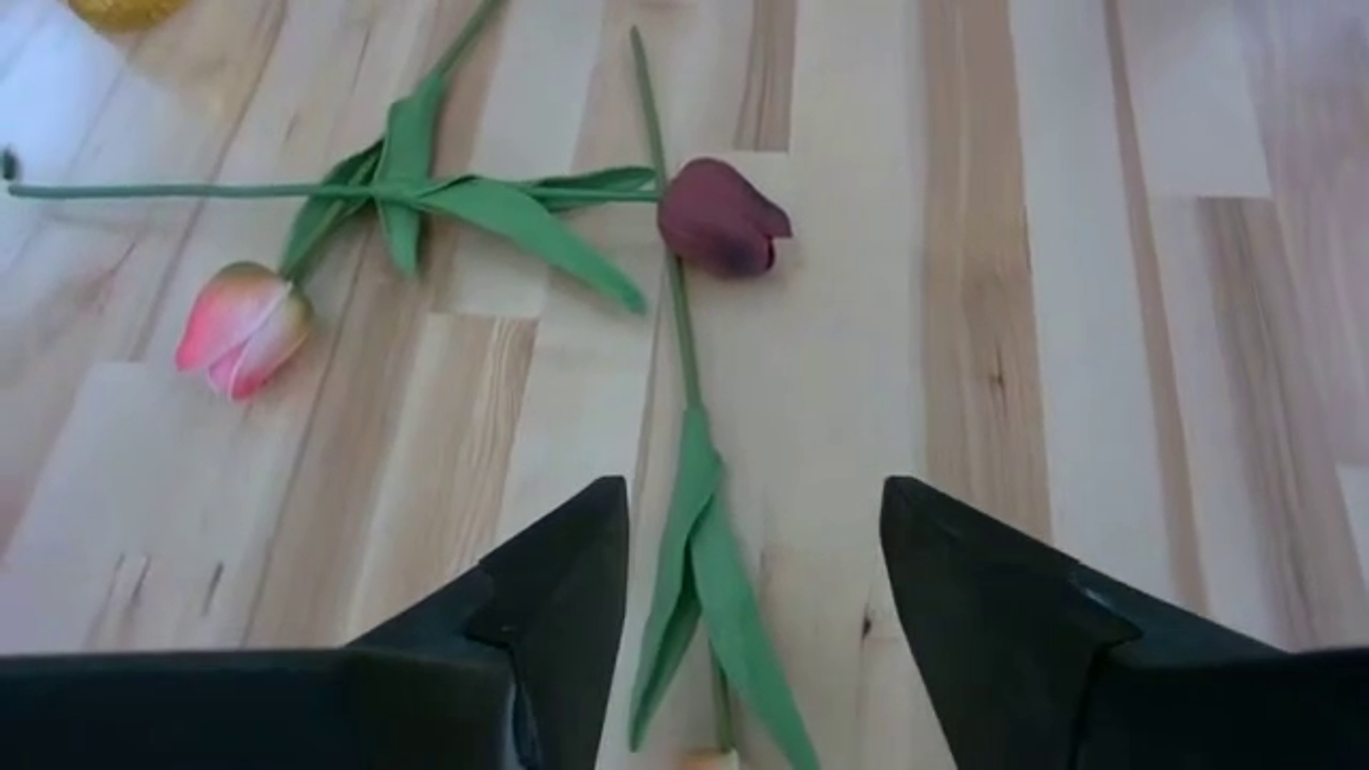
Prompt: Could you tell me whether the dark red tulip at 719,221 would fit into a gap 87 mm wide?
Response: Yes.

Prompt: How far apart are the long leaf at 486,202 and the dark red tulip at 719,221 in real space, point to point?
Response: 91 mm.

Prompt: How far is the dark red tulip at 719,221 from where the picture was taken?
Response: 236 mm.

